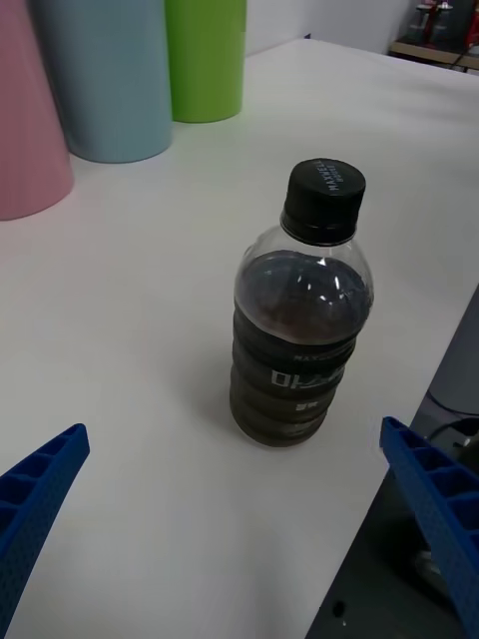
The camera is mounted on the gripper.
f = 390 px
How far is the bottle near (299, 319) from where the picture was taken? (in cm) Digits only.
17.6

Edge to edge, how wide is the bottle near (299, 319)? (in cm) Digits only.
6.6

